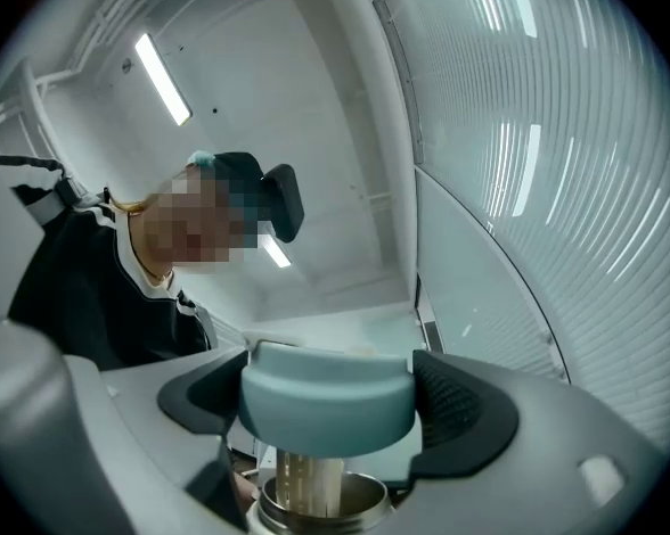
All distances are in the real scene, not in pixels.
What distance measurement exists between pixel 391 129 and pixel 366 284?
2407 mm

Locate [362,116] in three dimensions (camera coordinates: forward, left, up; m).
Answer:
(1.598, -0.330, 1.728)

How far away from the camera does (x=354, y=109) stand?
1.54m

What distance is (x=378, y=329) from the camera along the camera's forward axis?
97.22 inches

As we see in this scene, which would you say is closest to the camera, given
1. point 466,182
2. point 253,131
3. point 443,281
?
point 466,182

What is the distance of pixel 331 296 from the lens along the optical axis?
10.508ft

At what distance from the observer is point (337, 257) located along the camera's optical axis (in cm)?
323.4

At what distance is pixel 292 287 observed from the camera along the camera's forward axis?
373.7 cm

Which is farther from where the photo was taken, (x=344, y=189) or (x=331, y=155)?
(x=344, y=189)

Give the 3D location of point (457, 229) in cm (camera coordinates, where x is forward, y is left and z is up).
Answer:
(75.7, -61.5, 19.1)

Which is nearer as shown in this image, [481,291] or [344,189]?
[481,291]

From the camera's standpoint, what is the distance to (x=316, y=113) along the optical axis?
1.56 m

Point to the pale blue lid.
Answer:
(326, 401)

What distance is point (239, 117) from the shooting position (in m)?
1.52

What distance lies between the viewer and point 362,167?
6.747 feet

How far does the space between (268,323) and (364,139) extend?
350.8 cm

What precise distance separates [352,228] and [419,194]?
5.322 ft

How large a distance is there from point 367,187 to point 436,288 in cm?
165.2
